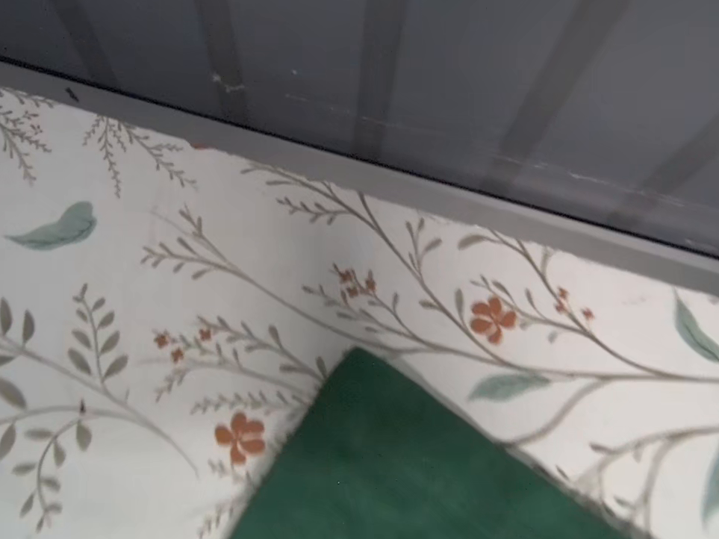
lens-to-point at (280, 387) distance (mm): 163
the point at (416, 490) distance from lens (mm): 154
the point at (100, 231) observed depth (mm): 176
